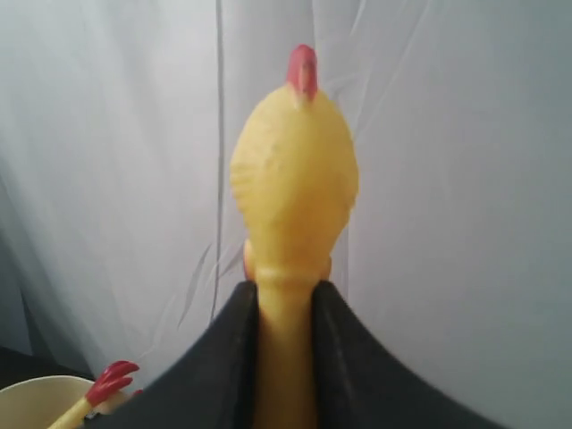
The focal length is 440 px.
the surface at 523,393 ↔ the surface at 103,173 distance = 49 cm
distance the surface at 520,27 to the surface at 567,349 = 25 cm
the surface at 523,393 observed depth = 38 cm
nearest to cam (the surface at 103,173|the surface at 15,223) = The surface at 103,173
estimated depth of the surface at 401,45 = 35 cm
distance camera to the surface at 567,349 = 35 cm
the surface at 520,27 distance from viewpoint = 31 cm
lens-to-surface at 345,316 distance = 10 cm
